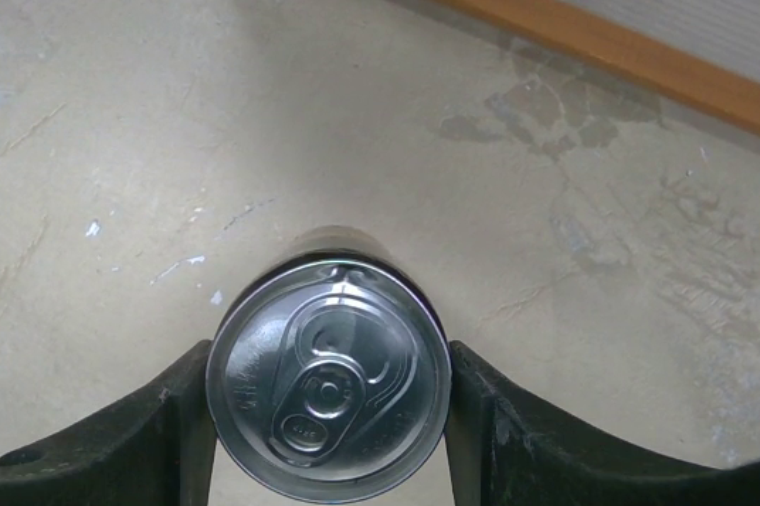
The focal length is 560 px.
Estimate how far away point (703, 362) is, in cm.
28.9
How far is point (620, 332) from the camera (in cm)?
28.7
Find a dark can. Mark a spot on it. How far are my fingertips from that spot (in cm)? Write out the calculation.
Where the fingertips would meet: at (332, 353), depth ≈ 15.0 cm
Dark can: at (329, 364), depth ≈ 11.7 cm
Ahead = object depth − fingertip depth = 11.7 − 15.0 = -3.3 cm
Right of the fingertips ≈ 0.0 cm
Down from the fingertips ≈ -0.1 cm
Straight-line distance = √(ahead² + right² + down²) = √((-3.3)² + 0.0² + (-0.1)²) = 3.3 cm
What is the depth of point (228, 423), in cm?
12.1
